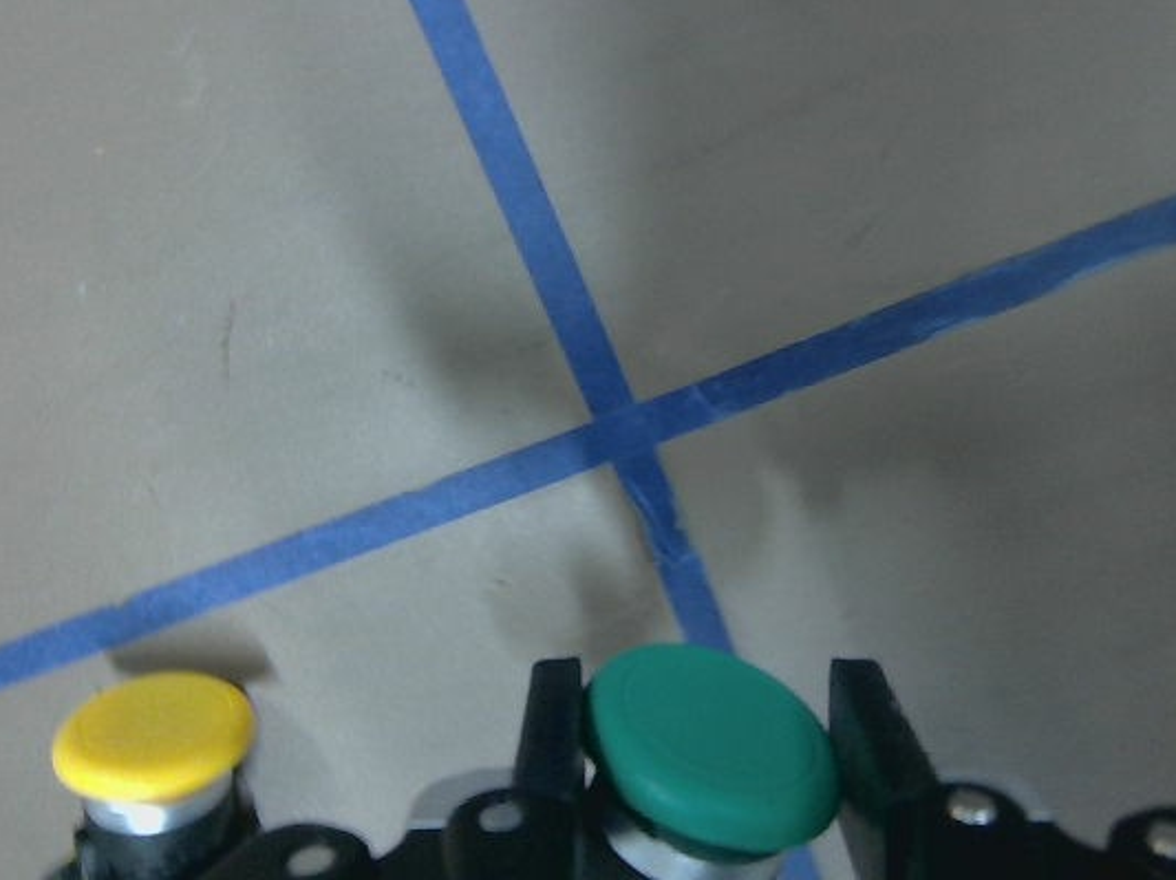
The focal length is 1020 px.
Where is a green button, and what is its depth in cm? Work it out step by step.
Position in the image: (698, 737)
Endpoints: (590, 714), (834, 784)
Apparent span = √((834 − 590)² + (784 − 714)²) = 254 px
Actual span ≈ 3.4 cm
Distance from the camera = focal length × actual span ÷ apparent span = 1020 × 3.4 ÷ 254 = 13.7 cm
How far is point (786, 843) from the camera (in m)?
0.131
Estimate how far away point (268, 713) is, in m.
0.243
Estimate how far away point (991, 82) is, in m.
0.211
